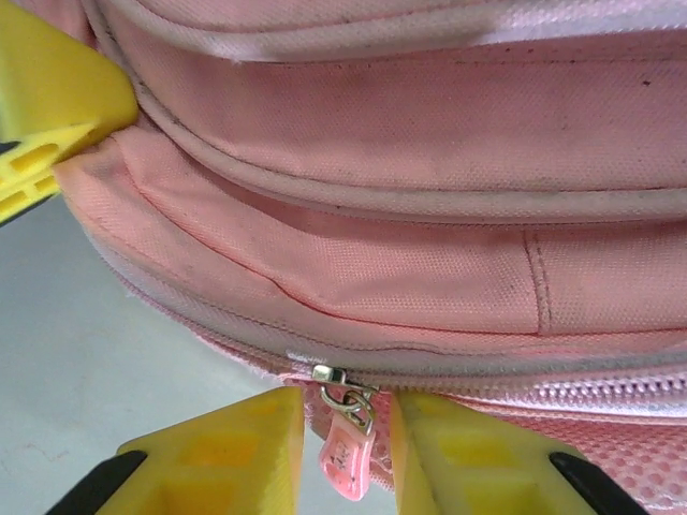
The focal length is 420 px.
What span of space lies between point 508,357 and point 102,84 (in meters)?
0.112

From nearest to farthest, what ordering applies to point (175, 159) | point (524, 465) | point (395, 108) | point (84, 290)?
point (524, 465)
point (395, 108)
point (175, 159)
point (84, 290)

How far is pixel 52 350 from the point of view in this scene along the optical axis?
18.4cm

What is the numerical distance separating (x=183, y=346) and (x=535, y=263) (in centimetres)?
14.2

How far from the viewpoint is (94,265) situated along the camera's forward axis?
17.8cm

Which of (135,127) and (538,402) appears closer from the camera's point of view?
(538,402)

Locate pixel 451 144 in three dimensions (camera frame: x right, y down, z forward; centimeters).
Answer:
(2.1, -2.1, 7.9)

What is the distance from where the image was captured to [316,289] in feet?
0.303

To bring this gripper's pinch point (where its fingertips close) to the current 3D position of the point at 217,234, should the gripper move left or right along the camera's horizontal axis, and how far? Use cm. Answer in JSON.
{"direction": "left", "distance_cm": 3.0}

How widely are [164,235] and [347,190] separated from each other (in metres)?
0.045

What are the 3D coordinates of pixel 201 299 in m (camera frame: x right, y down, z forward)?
(-0.031, 0.010, 0.093)

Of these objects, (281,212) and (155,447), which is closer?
(155,447)

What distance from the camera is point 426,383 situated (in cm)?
8.4

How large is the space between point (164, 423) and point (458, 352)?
0.145m

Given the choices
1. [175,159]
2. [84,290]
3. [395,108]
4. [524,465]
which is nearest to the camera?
[524,465]

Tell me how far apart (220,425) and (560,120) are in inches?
3.14

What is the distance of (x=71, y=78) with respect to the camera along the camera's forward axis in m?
0.095

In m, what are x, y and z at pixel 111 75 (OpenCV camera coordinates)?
(-0.058, -0.046, 0.106)

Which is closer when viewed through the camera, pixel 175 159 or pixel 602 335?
pixel 602 335

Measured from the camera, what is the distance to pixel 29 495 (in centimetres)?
18.9

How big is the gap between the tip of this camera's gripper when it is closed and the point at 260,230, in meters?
0.045

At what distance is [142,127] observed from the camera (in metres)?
0.110

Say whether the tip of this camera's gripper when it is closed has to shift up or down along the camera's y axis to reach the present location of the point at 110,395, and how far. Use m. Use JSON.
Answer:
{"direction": "down", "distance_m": 0.026}

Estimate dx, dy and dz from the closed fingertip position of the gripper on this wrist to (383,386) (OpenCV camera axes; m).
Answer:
(0.008, -0.007, -0.006)

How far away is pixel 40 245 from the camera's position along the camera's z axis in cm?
18.3

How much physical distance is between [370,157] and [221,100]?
0.038 metres

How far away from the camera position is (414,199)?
81 mm
